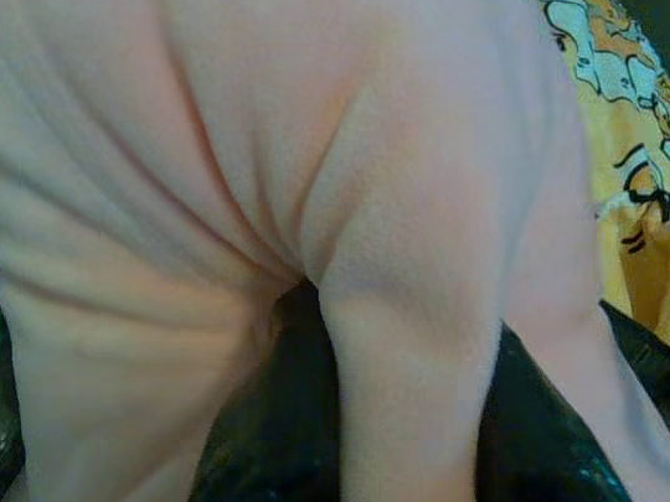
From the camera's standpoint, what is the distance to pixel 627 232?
0.324 meters

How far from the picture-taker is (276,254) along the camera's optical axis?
8.3 cm

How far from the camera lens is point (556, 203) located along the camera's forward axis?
0.108 m

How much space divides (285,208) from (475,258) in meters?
0.027

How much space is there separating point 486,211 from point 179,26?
0.047m

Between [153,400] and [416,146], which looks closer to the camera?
[416,146]

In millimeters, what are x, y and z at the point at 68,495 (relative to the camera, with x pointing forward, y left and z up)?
(101, 53, -49)

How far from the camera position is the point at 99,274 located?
96 millimetres

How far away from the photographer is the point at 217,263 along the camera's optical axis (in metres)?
0.091

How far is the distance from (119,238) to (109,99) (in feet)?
0.089

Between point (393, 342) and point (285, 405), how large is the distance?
0.049ft

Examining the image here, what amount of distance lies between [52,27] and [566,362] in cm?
11.1

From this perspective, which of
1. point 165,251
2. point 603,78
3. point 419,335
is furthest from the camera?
point 603,78

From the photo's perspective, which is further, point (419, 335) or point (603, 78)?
point (603, 78)

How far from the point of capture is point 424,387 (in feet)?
0.197

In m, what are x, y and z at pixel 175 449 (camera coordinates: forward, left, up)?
(0.096, 0.030, -0.038)

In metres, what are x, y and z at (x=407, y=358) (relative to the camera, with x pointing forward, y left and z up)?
(0.061, -0.009, -0.013)

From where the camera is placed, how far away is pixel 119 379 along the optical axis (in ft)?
0.327

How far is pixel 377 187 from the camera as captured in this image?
0.063m

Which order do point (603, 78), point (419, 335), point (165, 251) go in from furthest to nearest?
point (603, 78)
point (165, 251)
point (419, 335)

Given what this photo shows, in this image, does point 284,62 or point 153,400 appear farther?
point 153,400

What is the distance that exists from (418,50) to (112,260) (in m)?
0.066

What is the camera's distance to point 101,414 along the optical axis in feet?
0.328
